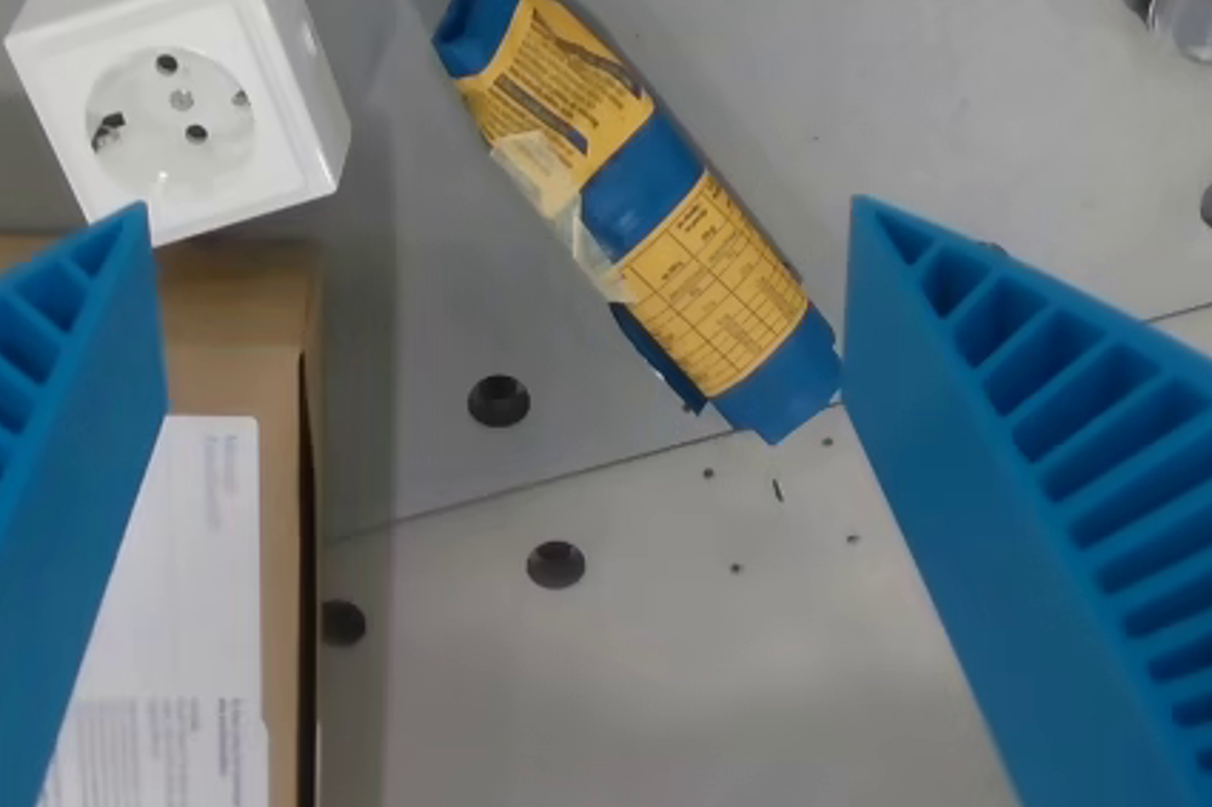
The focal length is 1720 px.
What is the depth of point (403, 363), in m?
0.490
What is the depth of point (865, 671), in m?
0.542
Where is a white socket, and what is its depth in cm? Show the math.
Location: (175, 72)
Edges: (47, 132), (318, 42)
Apparent size = √((318 − 47)² + (132 − 42)²) = 286 px
Real size ≈ 6.9 cm
Depth = focal length × real size ÷ apparent size = 1720 × 6.9 ÷ 286 = 41.5 cm
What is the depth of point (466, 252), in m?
0.475
